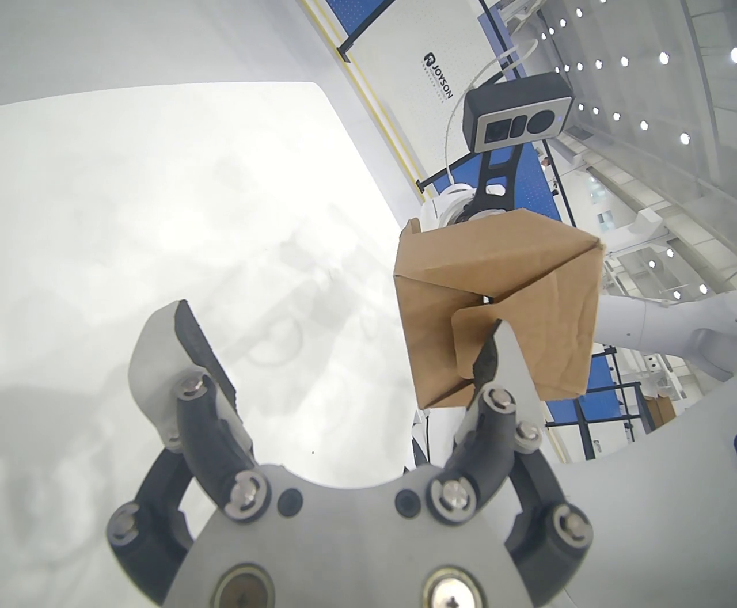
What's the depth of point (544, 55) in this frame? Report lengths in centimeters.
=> 451 cm
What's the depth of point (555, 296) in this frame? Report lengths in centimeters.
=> 11 cm
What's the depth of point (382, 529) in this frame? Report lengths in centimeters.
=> 5 cm
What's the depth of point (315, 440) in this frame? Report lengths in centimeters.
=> 32 cm
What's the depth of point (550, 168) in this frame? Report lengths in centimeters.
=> 248 cm
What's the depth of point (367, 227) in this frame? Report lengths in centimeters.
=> 56 cm
